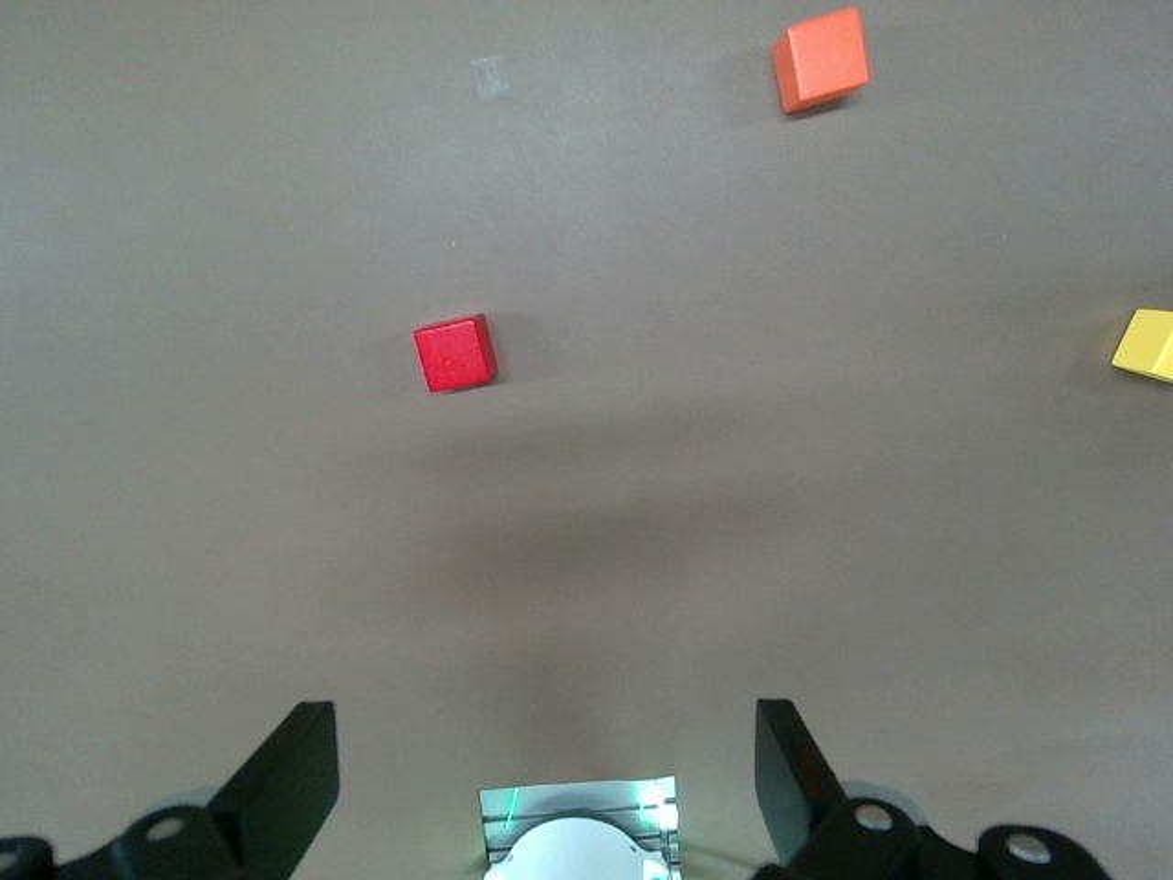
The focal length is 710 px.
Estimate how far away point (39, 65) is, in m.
0.54
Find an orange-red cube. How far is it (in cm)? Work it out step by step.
Location: (820, 55)
Opposite edges: (775, 71), (864, 49)
Span in the image = √((864 − 775)² + (71 − 49)²) = 92 px
Actual span ≈ 6.1 cm
Distance from the camera = focal length × actual span ÷ span in the image = 710 × 6.1 ÷ 92 = 47.1 cm
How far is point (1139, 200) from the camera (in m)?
0.56
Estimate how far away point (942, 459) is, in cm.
61.9
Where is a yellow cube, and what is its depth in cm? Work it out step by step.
Location: (1146, 347)
Opposite edges: (1141, 310), (1141, 373)
Span in the image = 373 − 310 = 63 px
Actual span ≈ 5.2 cm
Distance from the camera = focal length × actual span ÷ span in the image = 710 × 5.2 ÷ 63 = 58.6 cm
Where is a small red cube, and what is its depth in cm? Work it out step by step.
Location: (459, 358)
Opposite edges: (421, 362), (491, 346)
Span in the image = √((491 − 421)² + (362 − 346)²) = 72 px
Actual span ≈ 5.5 cm
Distance from the camera = focal length × actual span ÷ span in the image = 710 × 5.5 ÷ 72 = 54.2 cm
